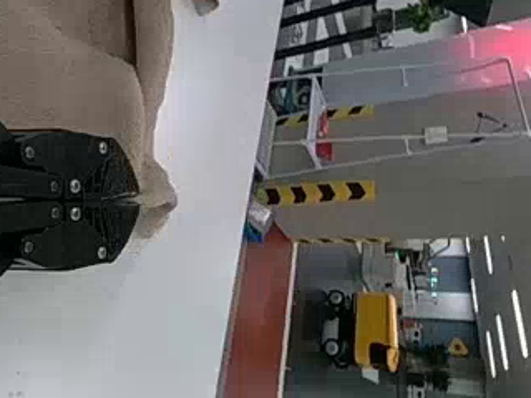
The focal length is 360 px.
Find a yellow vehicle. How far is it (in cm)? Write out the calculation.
Pixel: (360, 329)
Edges: (359, 365), (364, 294)
Apparent span = √((364 − 359)² + (365 − 294)²) = 71 px
True span ≈ 71.3 cm
Depth = focal length × true span / apparent span = 360 × 71.3 / 71 = 361.5 cm
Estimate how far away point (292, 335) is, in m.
3.073
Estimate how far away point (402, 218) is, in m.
2.466
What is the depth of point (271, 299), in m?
2.687
